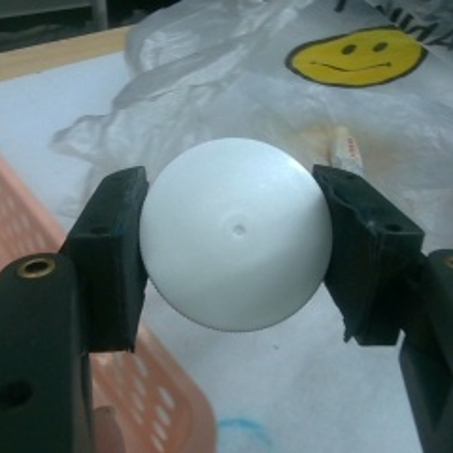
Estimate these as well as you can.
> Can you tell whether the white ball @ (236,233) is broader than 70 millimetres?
no
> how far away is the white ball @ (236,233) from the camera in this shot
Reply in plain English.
Looks like 76 millimetres.
